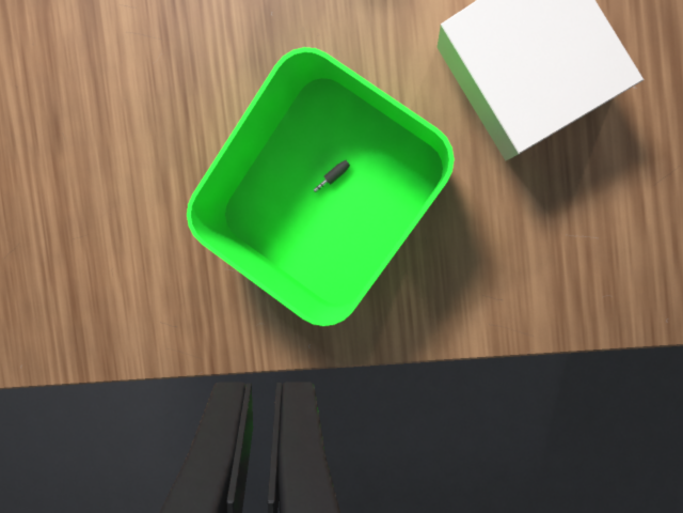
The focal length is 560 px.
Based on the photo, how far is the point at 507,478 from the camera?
1.322 m

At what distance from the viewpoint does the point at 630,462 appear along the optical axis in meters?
1.286

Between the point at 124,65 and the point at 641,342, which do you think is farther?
the point at 124,65

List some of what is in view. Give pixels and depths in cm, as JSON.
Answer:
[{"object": "plug", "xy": [333, 174], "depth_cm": 46.3}, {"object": "box", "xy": [534, 65], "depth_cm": 39.5}, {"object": "bin", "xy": [284, 171], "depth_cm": 47.7}]

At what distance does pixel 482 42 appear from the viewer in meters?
0.398

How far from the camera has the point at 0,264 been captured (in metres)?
0.520

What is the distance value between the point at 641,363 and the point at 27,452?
154.9 cm

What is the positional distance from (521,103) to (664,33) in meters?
0.139

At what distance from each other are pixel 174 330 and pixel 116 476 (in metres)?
1.157

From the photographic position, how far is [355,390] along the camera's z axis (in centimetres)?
134.9

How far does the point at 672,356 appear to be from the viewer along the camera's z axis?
4.129 feet

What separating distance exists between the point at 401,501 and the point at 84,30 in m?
1.230

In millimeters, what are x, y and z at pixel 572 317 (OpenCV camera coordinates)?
(185, 49, 462)

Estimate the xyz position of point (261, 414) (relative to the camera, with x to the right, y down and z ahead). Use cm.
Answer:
(-19.9, 39.1, 138.3)

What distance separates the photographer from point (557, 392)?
1293 mm

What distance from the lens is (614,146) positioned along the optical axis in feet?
1.470
